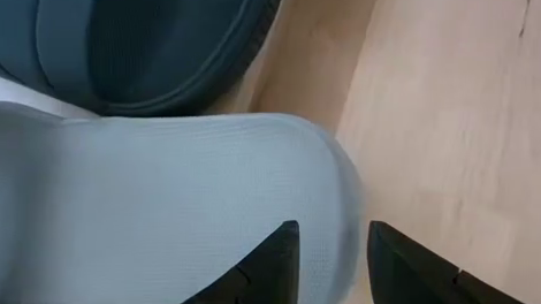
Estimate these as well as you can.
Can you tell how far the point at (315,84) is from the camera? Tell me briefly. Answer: The camera is 20.7 cm from the point at (315,84).
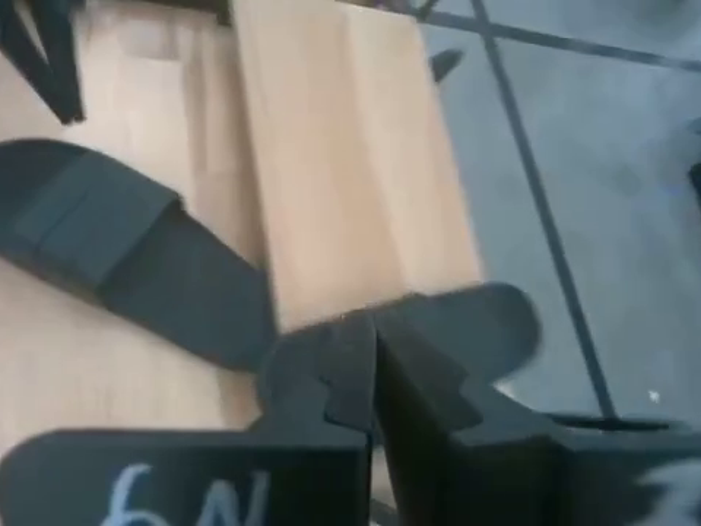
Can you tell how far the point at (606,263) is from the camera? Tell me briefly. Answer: The camera is 205.2 cm from the point at (606,263).
